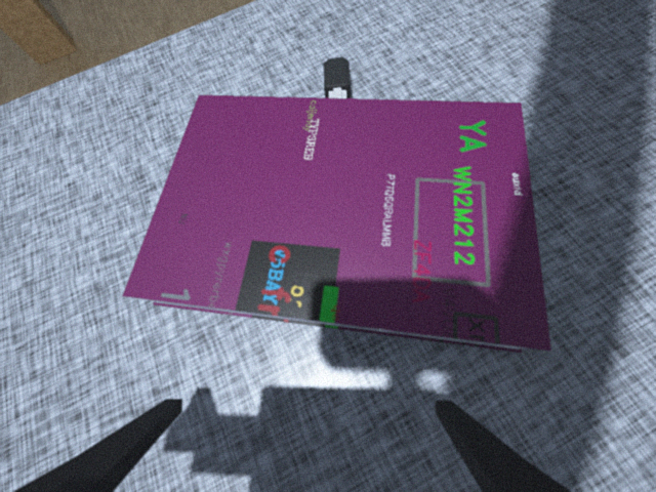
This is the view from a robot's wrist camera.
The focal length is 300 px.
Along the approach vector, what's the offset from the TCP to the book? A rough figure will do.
Approximately 2 cm.
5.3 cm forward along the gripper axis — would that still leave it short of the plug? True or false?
True.
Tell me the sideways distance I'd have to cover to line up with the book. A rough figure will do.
That's 2 cm to the right.
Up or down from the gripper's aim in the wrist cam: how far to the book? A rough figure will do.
8 cm up relative to the gripper axis.
